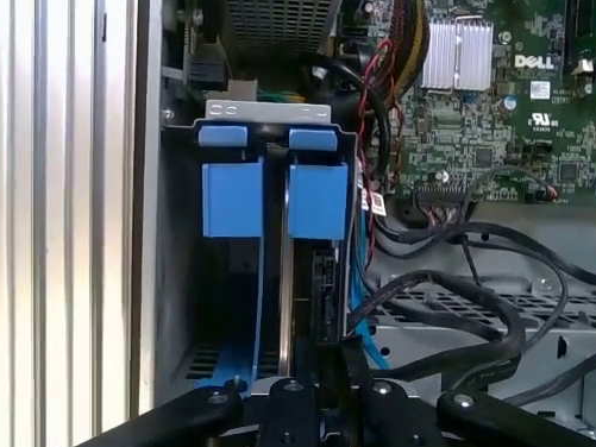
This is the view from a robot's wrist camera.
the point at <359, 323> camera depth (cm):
22.5
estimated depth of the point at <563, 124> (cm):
31.3
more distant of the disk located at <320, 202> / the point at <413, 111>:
point at <413, 111>
